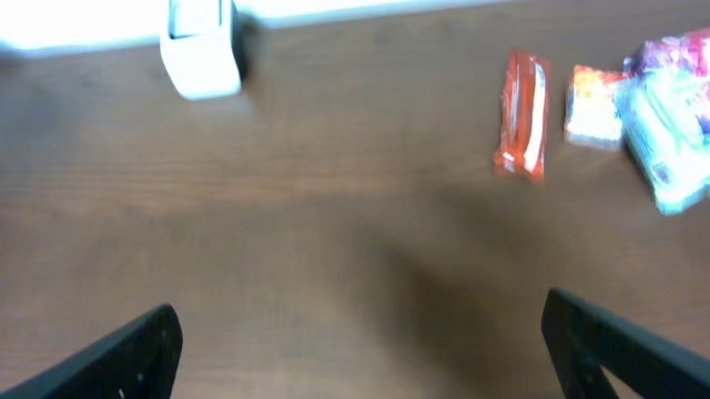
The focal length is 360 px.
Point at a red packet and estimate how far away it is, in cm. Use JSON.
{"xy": [523, 114], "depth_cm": 35.6}
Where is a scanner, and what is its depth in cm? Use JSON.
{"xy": [202, 47], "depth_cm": 43.1}
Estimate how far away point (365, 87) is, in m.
0.448
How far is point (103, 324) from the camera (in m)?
0.311
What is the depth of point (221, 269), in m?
0.327
